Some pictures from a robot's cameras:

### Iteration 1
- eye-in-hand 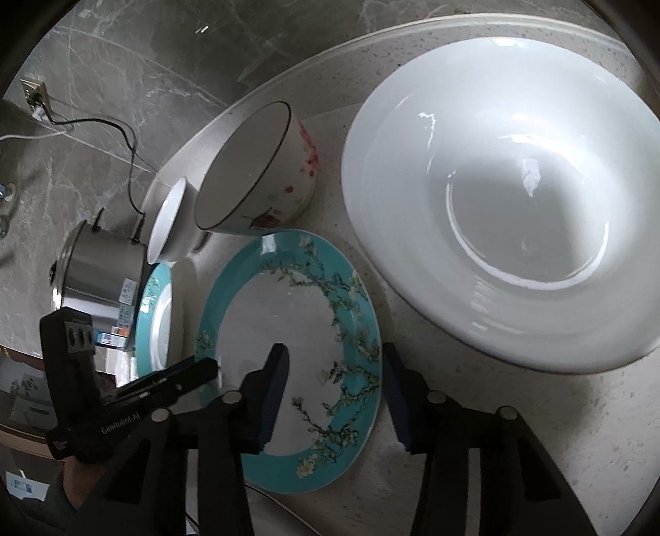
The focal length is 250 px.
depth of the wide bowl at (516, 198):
104 millimetres

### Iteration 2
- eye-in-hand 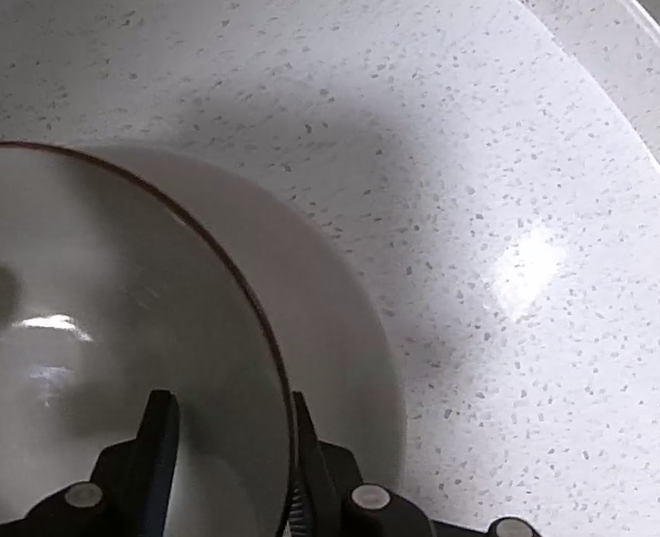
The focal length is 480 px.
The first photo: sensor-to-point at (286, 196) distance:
155 millimetres
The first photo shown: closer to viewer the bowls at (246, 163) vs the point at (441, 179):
The point at (441, 179)
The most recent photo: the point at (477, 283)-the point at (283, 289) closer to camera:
The point at (283, 289)
